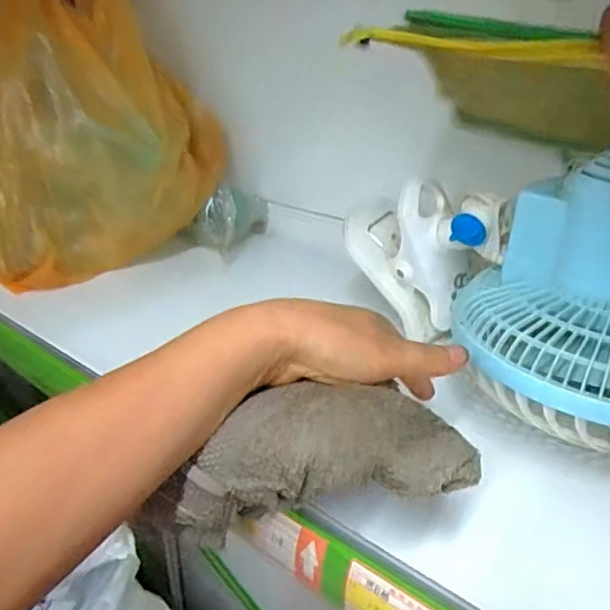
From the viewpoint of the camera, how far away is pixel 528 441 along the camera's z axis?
421 mm

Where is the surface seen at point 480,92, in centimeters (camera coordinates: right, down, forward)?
(14.1, -17.2, 49.3)

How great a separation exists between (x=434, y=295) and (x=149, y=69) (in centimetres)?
38.3

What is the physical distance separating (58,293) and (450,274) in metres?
0.423

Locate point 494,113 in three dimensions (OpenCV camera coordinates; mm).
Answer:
(155, -157, 503)

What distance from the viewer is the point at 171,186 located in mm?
647

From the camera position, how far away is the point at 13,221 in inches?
24.13

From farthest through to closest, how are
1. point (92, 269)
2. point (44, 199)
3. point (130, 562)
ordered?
point (130, 562), point (92, 269), point (44, 199)

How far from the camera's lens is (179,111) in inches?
25.96

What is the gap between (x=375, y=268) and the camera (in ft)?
1.786

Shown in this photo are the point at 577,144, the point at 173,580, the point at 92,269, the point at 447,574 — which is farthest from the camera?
the point at 173,580

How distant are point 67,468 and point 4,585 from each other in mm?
50

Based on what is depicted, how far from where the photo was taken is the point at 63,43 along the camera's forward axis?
1.854 feet

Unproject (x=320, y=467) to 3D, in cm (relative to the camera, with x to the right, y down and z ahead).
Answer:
(0.7, 7.9, 29.0)

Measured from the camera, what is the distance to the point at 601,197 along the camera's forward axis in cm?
37.3

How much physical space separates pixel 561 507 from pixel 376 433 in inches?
5.95

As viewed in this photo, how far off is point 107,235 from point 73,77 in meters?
0.160

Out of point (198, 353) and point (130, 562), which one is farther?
point (130, 562)

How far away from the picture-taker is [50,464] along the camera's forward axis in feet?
0.802

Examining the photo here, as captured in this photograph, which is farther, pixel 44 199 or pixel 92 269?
pixel 92 269

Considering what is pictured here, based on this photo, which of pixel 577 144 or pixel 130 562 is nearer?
pixel 577 144

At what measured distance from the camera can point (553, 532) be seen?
35.0cm

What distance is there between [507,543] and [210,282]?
44.9 centimetres
